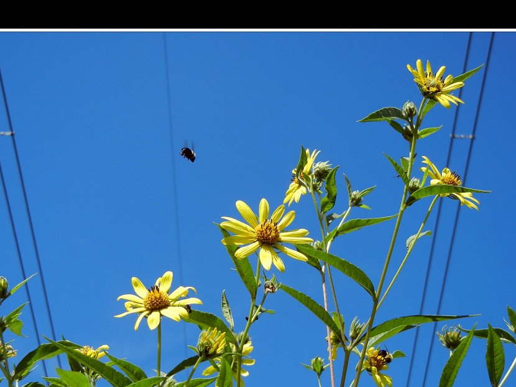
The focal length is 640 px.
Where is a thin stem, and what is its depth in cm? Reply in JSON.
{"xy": [409, 249], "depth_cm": 55.2}
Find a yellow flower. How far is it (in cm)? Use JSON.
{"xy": [265, 234], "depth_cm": 54.0}
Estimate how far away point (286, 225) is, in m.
0.55
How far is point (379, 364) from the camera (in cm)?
62.8
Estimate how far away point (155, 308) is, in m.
0.51
